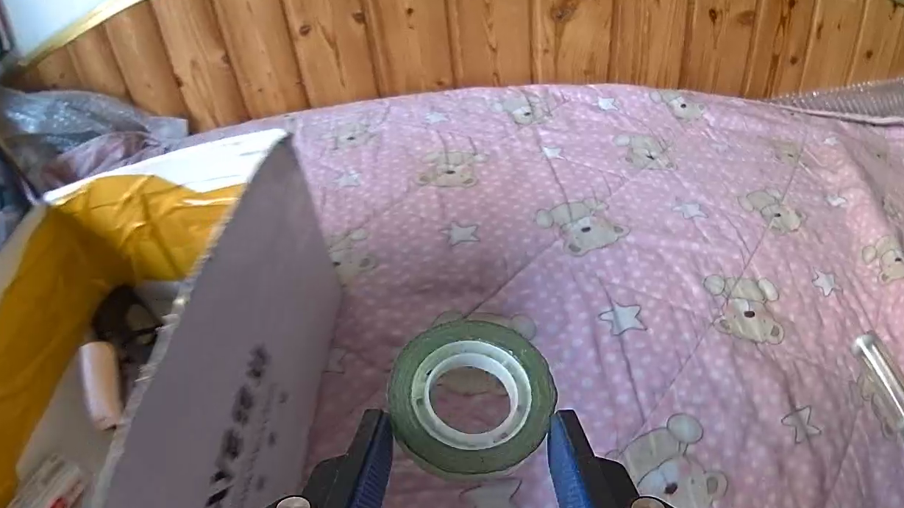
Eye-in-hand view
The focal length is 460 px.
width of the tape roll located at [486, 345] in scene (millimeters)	47
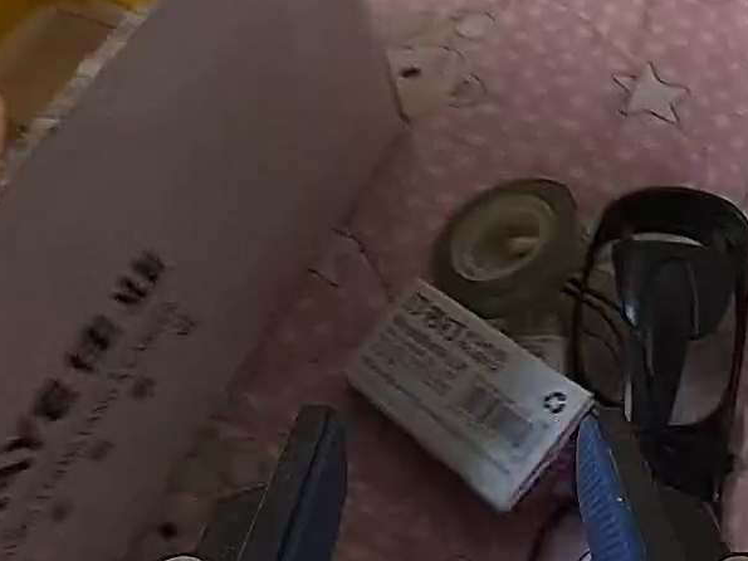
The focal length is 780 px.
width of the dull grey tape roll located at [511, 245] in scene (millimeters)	48
